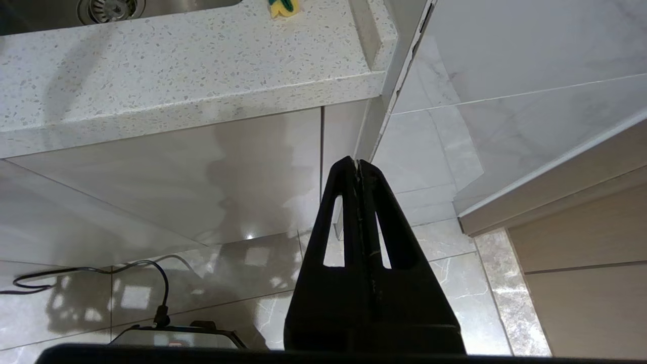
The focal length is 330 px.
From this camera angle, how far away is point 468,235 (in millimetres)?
1124

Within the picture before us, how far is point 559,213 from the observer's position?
2.854 feet

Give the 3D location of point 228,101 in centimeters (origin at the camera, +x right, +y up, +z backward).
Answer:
(-9.1, 7.5, -29.8)

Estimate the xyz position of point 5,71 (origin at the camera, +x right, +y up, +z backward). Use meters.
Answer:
(-0.293, 0.102, -0.293)

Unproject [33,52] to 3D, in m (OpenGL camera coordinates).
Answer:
(-0.275, 0.122, -0.300)

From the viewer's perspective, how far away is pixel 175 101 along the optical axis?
28.7cm

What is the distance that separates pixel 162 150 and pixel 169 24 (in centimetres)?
14.8

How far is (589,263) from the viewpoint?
842 mm

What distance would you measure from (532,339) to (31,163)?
52.87 inches

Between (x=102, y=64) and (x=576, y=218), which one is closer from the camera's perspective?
(x=102, y=64)

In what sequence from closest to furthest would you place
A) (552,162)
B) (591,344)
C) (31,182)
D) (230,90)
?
(230,90)
(31,182)
(552,162)
(591,344)

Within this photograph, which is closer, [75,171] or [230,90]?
[230,90]

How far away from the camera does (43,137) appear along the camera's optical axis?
29.4cm

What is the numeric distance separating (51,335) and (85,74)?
1122mm

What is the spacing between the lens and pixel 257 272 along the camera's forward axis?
1.05 meters

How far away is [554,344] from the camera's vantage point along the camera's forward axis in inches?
42.32

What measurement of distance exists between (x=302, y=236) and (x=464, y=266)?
554 millimetres

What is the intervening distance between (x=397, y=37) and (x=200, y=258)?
0.98 metres

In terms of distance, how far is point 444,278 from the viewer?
3.583ft

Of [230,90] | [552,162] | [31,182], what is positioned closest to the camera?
[230,90]

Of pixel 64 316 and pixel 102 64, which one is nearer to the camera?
pixel 102 64

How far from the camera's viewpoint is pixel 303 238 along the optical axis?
3.550ft

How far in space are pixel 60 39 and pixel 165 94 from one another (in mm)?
124
